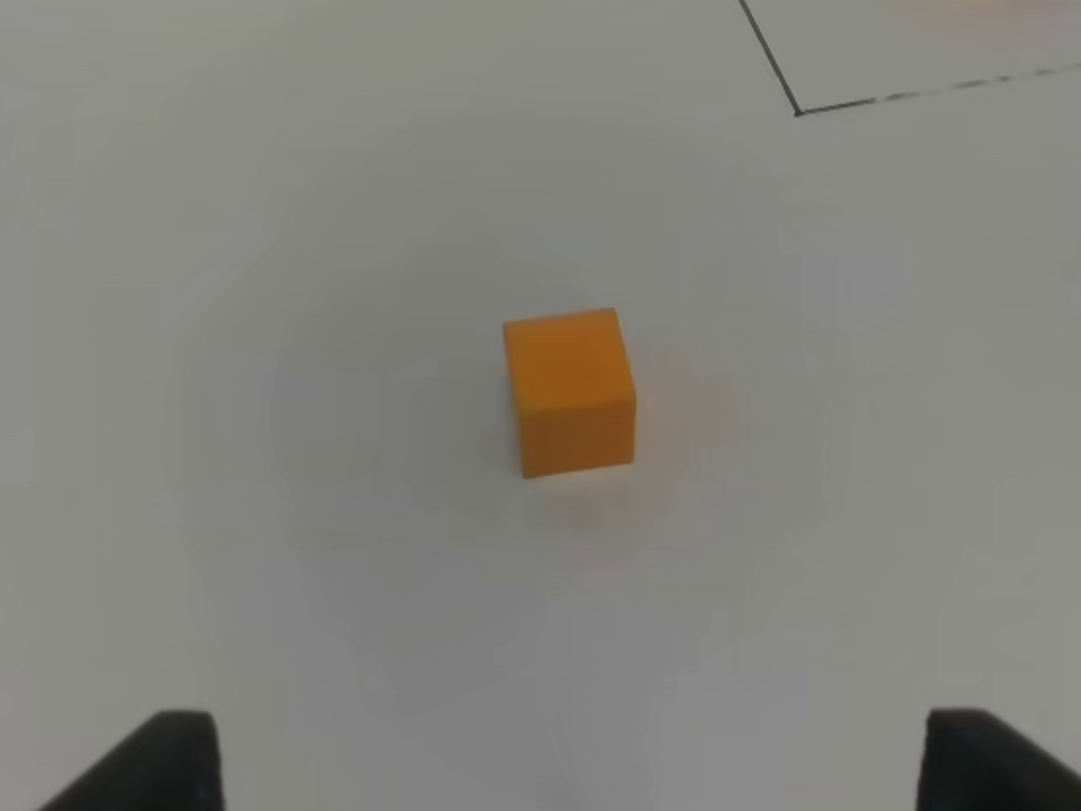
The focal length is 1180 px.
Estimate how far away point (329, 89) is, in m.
0.528
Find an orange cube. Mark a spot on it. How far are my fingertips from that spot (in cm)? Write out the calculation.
Where the fingertips would meet: pixel (580, 749), depth ≈ 12.4 cm
Orange cube: pixel (572, 390), depth ≈ 37.3 cm
Forward = object depth − fingertip depth = 37.3 − 12.4 = 24.9 cm
Right of the fingertips ≈ 0.5 cm
Down from the fingertips ≈ -5.2 cm
Distance = √(forward² + right² + down²) = √(24.9² + 0.5² + (-5.2)²) = 25.4 cm
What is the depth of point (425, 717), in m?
0.349
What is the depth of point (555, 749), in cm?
34.3
